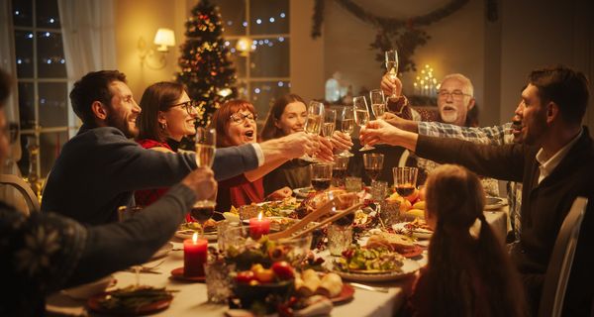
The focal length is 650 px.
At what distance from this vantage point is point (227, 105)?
12.9 ft

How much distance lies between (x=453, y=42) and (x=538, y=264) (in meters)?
4.74

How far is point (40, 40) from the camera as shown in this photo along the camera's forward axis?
19.1 feet

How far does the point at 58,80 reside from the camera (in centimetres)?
601

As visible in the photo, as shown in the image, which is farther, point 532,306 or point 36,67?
point 36,67

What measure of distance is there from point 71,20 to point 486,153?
4416 millimetres

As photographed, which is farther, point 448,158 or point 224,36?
point 224,36

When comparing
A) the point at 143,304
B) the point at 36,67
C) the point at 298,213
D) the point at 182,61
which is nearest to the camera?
the point at 143,304

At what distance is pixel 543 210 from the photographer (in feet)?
8.16

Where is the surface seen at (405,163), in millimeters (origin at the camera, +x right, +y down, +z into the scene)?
(801, 40, 4832)

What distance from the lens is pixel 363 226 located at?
2705mm

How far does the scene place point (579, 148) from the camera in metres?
2.53

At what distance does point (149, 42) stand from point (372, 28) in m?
2.52

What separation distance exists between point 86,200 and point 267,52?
555 cm

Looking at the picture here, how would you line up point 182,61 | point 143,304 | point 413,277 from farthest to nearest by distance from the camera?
point 182,61
point 413,277
point 143,304

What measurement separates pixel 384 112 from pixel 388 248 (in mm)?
997

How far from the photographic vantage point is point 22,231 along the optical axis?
126 cm

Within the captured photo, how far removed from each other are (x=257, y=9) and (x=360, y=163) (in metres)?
2.90

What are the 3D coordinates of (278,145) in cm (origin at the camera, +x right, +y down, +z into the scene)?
(-7, -5, 257)

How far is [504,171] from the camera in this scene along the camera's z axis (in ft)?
9.93

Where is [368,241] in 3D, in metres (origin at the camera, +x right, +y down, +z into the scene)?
(0.25, 0.29, 2.31)

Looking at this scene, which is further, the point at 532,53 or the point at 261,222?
the point at 532,53

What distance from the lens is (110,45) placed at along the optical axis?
651 centimetres
